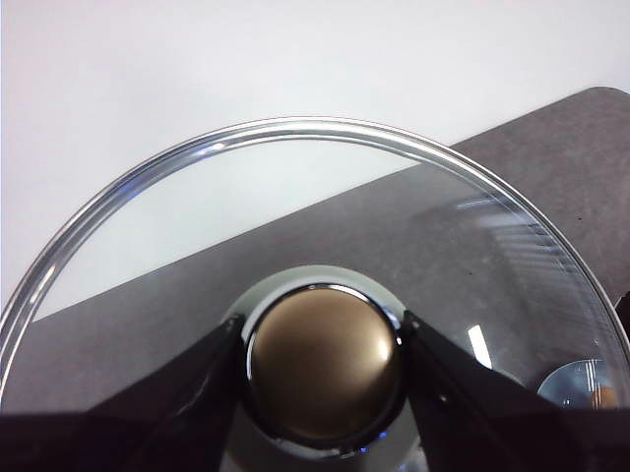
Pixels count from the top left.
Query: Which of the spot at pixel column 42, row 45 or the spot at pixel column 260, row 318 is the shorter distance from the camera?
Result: the spot at pixel column 260, row 318
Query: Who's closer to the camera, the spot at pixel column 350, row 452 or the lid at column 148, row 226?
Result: the spot at pixel column 350, row 452
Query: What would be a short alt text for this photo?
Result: Clear lid with a brown-topped knob above a dark grey surface
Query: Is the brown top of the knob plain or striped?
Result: Plain
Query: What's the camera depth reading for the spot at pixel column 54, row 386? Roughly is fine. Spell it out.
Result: twenty-six inches
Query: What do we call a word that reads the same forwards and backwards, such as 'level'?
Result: It is called a palindrome.
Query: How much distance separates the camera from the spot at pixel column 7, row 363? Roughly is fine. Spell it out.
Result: six inches
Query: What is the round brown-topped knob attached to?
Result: A clear, round lid
